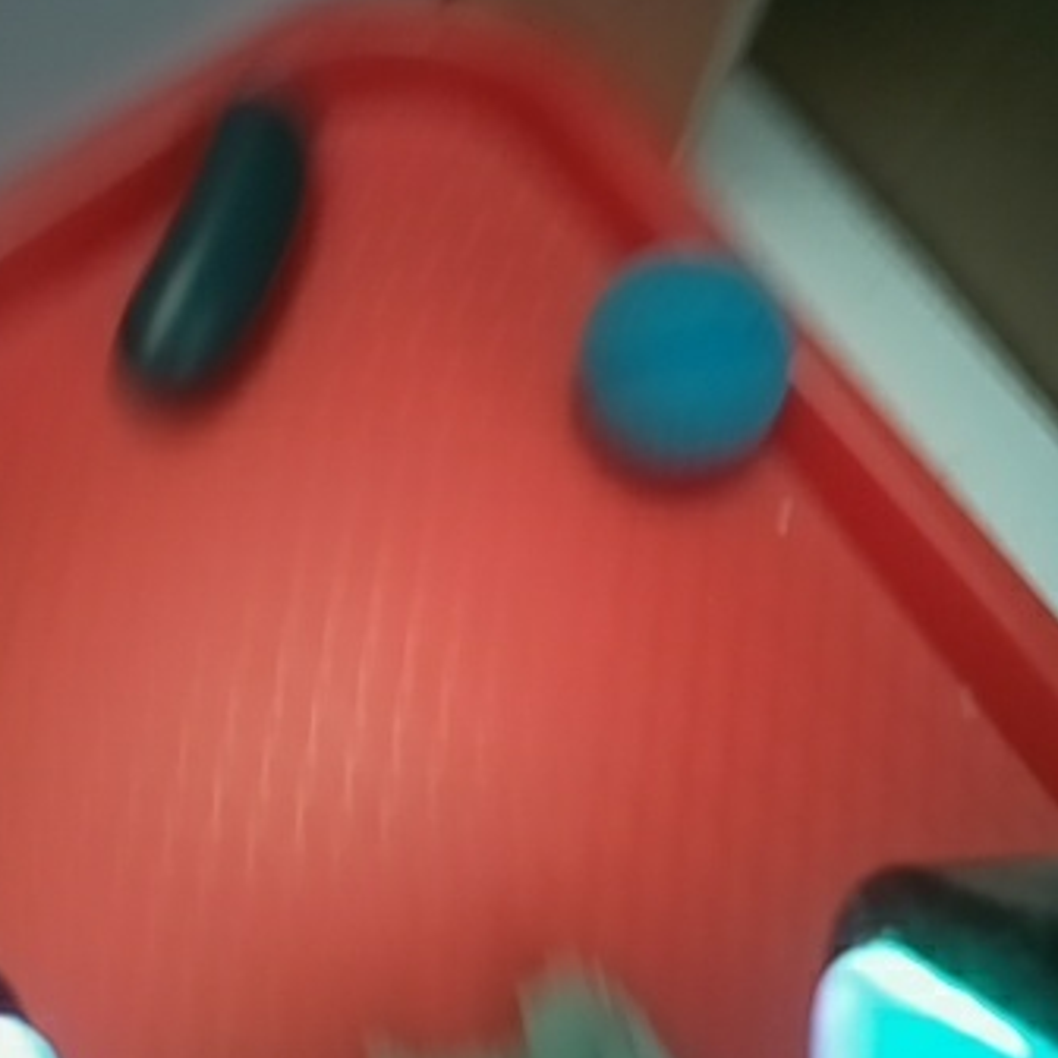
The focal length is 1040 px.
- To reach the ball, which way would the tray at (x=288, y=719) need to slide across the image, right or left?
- Right.
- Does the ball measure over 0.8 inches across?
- Yes.
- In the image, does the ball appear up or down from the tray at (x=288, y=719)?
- Up.
